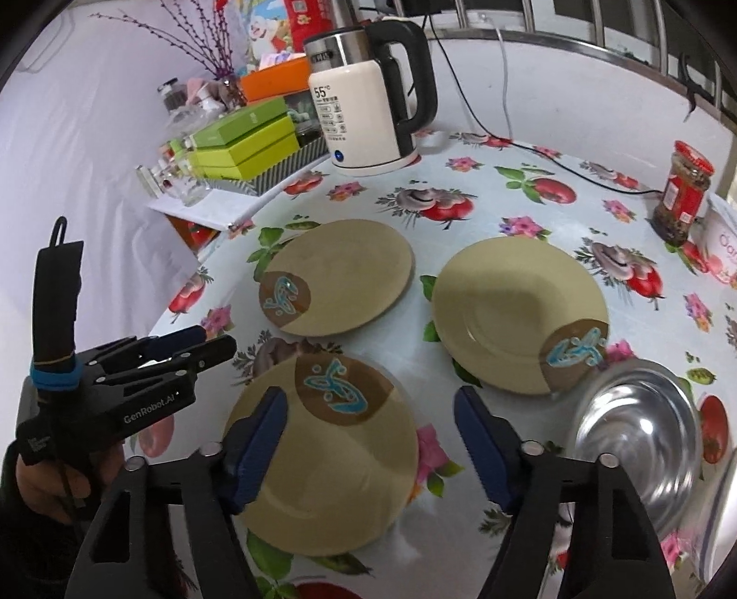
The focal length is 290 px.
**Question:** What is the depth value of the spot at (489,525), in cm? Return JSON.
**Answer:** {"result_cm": 12.4}

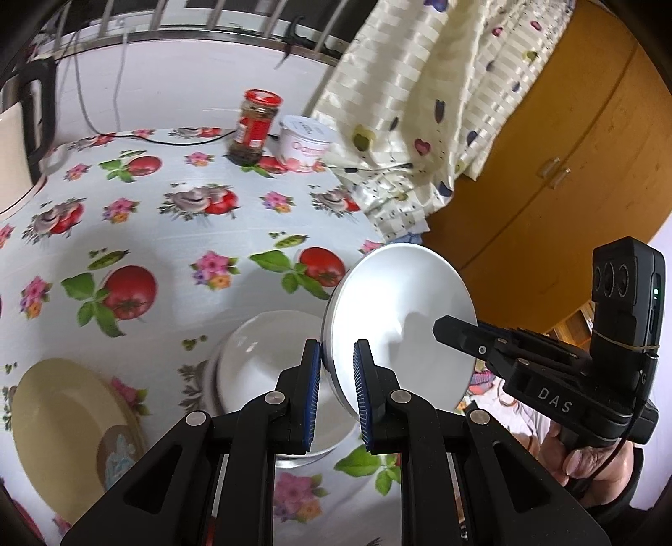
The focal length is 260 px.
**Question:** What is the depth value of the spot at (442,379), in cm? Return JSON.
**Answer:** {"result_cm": 15.9}

